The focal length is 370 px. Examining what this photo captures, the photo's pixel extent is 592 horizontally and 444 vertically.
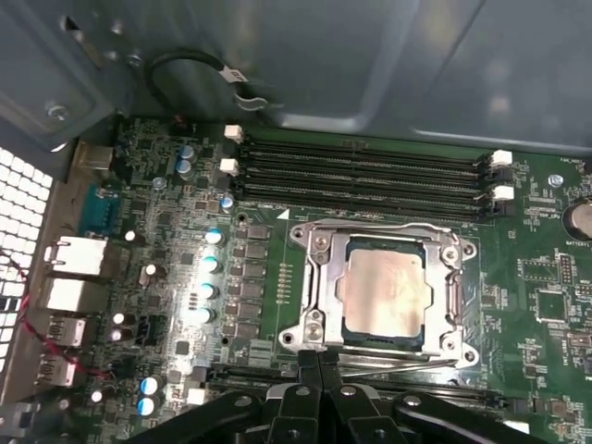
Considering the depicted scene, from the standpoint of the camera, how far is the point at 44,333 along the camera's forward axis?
6.76 inches

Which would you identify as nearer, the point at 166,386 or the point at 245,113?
the point at 166,386

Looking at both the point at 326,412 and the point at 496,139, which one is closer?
the point at 326,412

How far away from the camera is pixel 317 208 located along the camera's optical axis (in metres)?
0.206

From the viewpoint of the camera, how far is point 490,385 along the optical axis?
0.608 feet

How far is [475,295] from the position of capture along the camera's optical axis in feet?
0.643

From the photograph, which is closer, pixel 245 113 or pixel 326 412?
pixel 326 412

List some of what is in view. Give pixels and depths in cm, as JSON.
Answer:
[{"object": "cpu cover", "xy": [319, 287], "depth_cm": 19.1}, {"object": "green motherboard", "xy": [185, 213], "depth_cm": 20.5}]

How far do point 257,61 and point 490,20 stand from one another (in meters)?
0.096

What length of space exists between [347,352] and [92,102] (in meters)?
0.166

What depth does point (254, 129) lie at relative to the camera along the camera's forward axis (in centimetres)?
21.7

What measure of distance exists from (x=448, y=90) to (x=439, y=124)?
0.031 meters

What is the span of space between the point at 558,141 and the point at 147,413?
26.1cm

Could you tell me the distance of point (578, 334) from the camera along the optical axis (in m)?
0.192

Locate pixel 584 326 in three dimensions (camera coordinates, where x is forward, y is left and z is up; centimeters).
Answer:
(19.3, -15.4, -5.3)

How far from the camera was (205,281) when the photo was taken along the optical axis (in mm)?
196

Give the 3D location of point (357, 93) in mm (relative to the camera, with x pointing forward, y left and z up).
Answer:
(186, -32, 67)

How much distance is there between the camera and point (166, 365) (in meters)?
0.186
